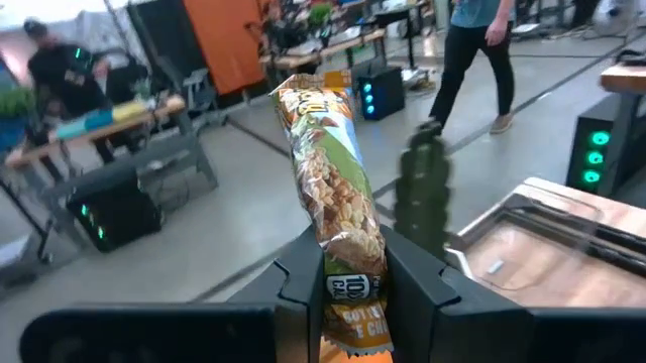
> quick check: the surface at (528, 195) or the granola bar at (328, 192) closer to cam?
the granola bar at (328, 192)
> Which has more distance from the camera: the surface at (126, 29) or the surface at (276, 200)?
the surface at (126, 29)
> Does the gap between the lens and the surface at (35, 274) exceed 320 cm? Return a boolean.
false
> Estimate how far from the lens the surface at (357, 286) is. Round it.
9 cm
> What is the depth value of the surface at (70, 281)? Round it.
216 cm
> Work out how far the surface at (162, 292) is from the camera's viewpoint. Round it.
190 cm
> Judging from the image, how far is the granola bar at (328, 192) from the surface at (162, 292)? Round it.
214 cm
> How far is the surface at (70, 281) from the surface at (35, 274)? Round it.
38 cm
